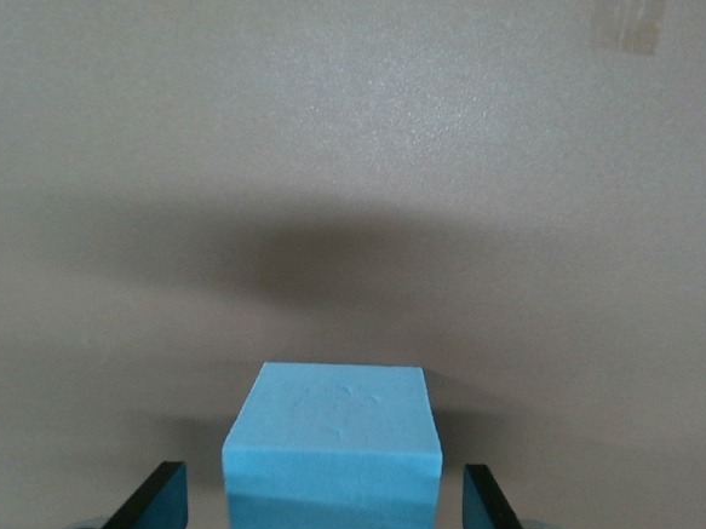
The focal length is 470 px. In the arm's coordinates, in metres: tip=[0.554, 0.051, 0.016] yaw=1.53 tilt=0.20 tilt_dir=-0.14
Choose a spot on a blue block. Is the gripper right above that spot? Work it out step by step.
Blue block: at (334, 486)
Spot straight below the gripper: (326, 473)
Gap right in the image ≈ 0.005 m
Gap up in the image ≈ 0.019 m, after correcting for the viewing angle (in raw pixels, the point is below the landing spot)
Image right, in the arm's axes = (cos(yaw), sin(yaw)) = (cos(1.53), sin(1.53)) = (0.041, 0.999)
Image up, in the arm's axes = (-sin(yaw), cos(yaw)) = (-0.999, 0.041)
Move = gap right × image right + gap up × image up = 0.005 × (0.041, 0.999) + 0.019 × (-0.999, 0.041) = (-0.019, 0.006) m
New position = tip + move = (0.554, 0.051) + (-0.019, 0.006) = (0.535, 0.057) m
Distance to move = √((-0.019)² + 0.006²) = 0.01992 m
Lined up (within 0.02 m)? 0.01992 < 0.02, so yes
